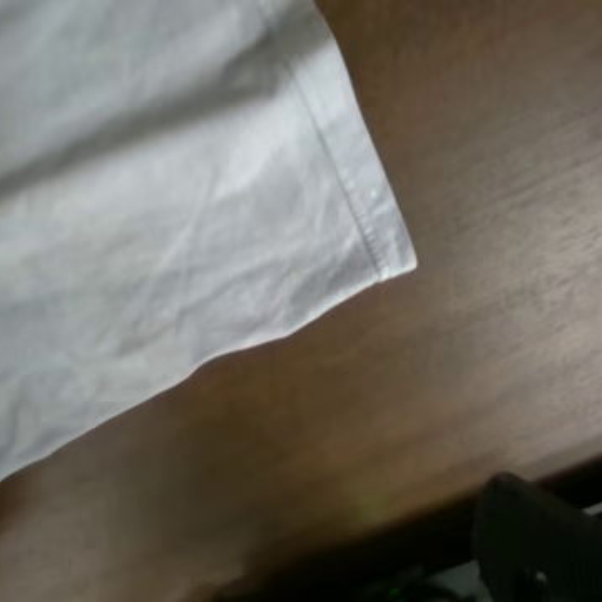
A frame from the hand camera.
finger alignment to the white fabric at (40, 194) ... 0.088 meters to the left; 0.009 meters up
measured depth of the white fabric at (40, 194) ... 0.258 meters
